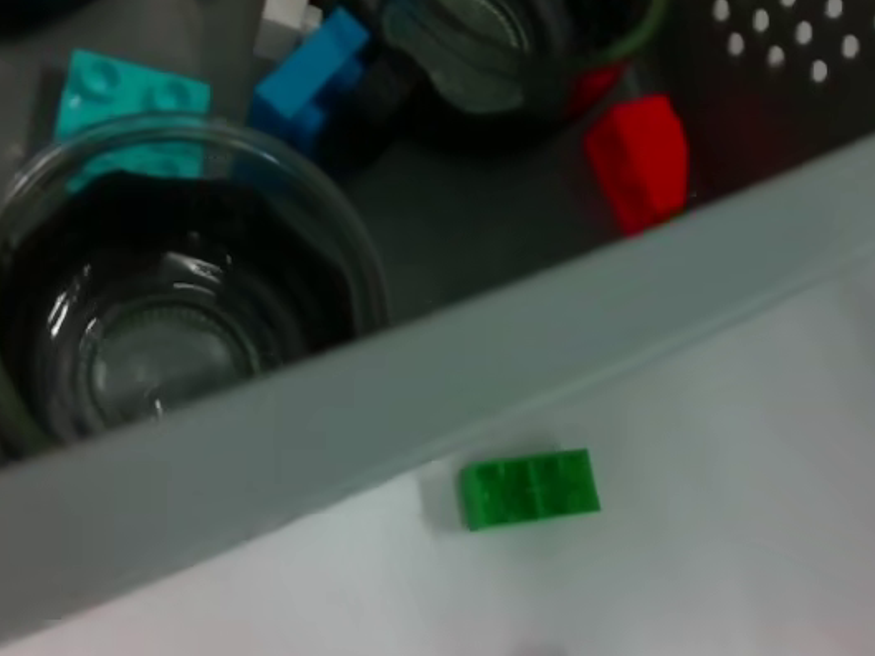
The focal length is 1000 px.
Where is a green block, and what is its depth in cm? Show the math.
Pixel: (551, 484)
Edge pixels: (463, 499), (593, 479)
Span in pixels = sqrt((593 - 463)**2 + (499 - 479)**2) = 132 px
Real span ~ 3.3 cm
Depth = focal length * real span / span in pixels = 1000 * 3.3 / 132 = 25.0 cm
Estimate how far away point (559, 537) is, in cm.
25.0
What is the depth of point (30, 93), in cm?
22.9
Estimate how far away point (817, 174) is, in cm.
9.7
